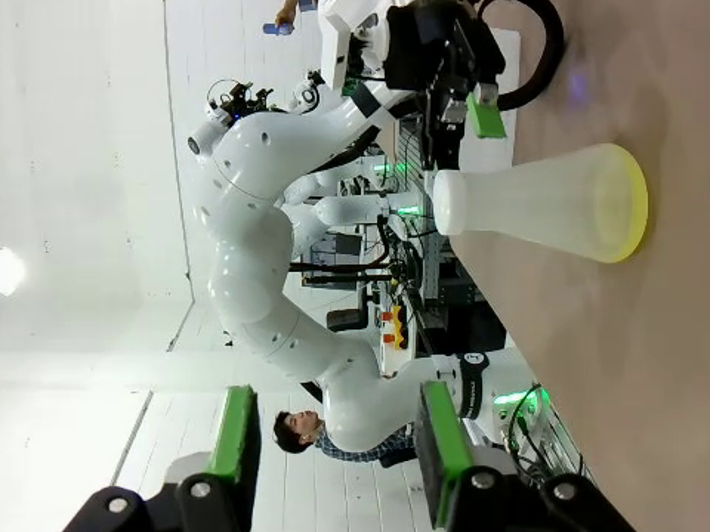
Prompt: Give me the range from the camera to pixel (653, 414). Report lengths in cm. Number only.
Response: 39.1

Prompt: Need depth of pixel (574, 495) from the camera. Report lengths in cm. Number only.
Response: 9.7

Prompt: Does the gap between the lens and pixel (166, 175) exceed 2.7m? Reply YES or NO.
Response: YES

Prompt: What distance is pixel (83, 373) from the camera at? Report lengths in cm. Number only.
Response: 344.2

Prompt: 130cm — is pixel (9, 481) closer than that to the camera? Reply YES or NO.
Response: NO

